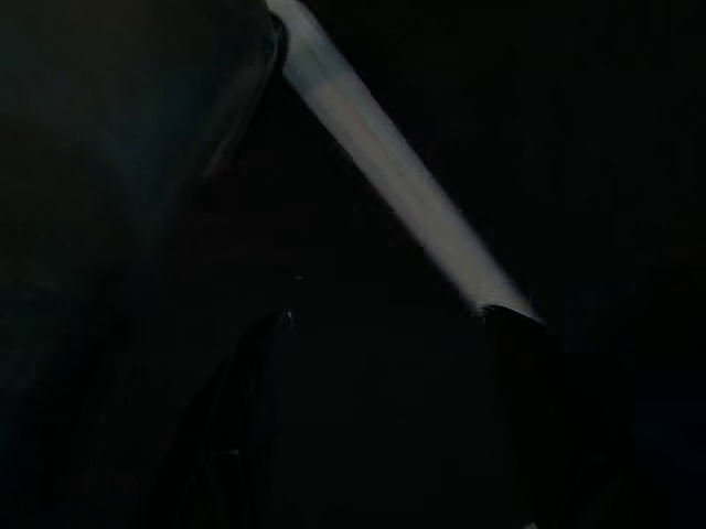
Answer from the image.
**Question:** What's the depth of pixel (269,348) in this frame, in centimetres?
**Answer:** About 9.2 cm.

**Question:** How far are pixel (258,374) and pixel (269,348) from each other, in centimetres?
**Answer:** About 0.8 cm.

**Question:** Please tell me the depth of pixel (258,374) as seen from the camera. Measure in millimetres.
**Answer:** About 84 mm.

